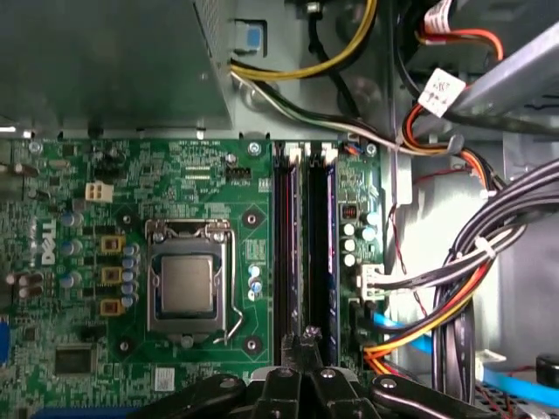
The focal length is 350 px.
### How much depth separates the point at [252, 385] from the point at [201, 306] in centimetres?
Roughly 9.9 cm.

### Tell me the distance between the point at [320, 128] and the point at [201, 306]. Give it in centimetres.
13.2 cm or so.

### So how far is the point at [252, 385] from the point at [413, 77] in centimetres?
About 20.9 cm.

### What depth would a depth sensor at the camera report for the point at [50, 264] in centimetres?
The depth is 20.5 cm.

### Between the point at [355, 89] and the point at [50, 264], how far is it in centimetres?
Around 22.0 cm.

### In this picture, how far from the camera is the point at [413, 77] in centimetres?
Somewhere near 22.4 cm.

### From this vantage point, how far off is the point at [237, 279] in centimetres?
The camera is 20.8 cm from the point at [237, 279].

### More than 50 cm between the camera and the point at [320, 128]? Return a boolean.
False

